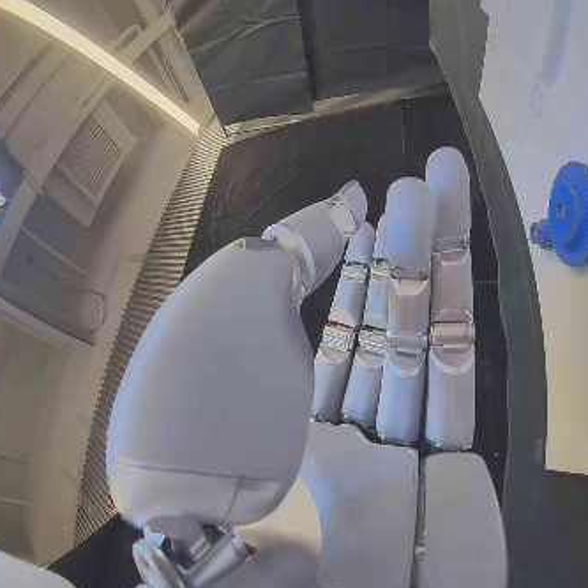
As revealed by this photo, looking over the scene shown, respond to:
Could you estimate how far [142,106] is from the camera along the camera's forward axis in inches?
69.13

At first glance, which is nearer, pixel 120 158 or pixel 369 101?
pixel 369 101

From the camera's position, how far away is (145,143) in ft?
6.213

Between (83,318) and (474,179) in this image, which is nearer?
(474,179)

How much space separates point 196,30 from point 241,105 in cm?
43.2

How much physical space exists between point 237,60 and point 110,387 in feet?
5.164

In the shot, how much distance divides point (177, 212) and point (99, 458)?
126.0cm

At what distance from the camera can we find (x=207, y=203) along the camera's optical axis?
1.249 meters

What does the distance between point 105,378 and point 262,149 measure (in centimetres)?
140.8

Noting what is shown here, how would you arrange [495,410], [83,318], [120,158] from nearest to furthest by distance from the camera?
1. [495,410]
2. [83,318]
3. [120,158]

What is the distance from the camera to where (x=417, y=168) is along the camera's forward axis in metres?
0.797

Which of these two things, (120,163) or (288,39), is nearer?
(288,39)

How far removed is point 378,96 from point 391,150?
34.2 centimetres

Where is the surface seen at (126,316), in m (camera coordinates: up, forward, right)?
(-0.117, 1.209, -0.988)

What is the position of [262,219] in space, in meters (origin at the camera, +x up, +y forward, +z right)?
(0.260, 1.024, -0.139)

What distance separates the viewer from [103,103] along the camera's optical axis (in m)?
1.358

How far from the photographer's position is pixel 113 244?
58.30 inches

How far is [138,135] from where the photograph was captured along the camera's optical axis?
1.785 m

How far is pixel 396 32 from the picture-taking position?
736 millimetres

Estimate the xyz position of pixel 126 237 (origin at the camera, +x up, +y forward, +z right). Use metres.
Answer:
(0.321, 1.474, -1.224)

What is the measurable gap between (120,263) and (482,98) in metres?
1.870

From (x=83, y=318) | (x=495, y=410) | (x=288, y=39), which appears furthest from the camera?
(x=83, y=318)

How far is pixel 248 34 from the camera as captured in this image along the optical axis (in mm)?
855
